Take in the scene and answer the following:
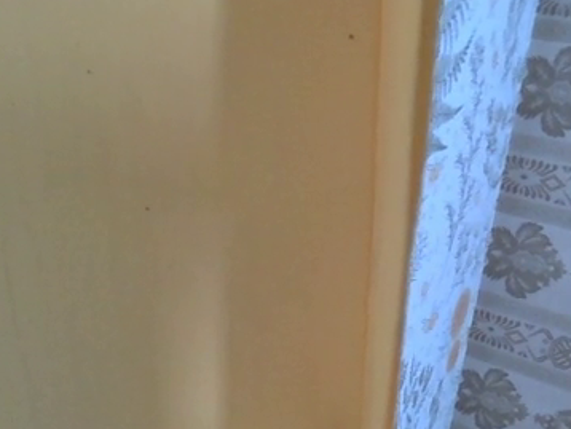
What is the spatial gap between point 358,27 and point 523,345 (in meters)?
0.519

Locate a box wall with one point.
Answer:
(80, 200)

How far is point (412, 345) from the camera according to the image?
397mm

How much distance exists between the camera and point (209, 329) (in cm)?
8.7

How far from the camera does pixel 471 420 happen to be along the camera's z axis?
0.571 metres

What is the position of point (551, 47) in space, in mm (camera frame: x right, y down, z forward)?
(206, -130, 474)

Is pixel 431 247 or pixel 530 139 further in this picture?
pixel 530 139

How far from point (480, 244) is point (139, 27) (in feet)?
1.423

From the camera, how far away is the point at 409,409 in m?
0.425

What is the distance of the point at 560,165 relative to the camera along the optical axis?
0.484 m

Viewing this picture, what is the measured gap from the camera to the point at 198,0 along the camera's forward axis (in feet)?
0.255

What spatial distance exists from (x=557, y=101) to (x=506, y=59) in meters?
0.094

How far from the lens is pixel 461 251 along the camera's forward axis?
43.4 cm

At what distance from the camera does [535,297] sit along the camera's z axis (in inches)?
20.26

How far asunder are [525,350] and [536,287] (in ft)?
0.196

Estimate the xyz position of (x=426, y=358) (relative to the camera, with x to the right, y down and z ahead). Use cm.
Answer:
(10.0, 10.2, 42.8)

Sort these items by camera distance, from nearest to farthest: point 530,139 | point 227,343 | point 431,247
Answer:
point 227,343
point 431,247
point 530,139
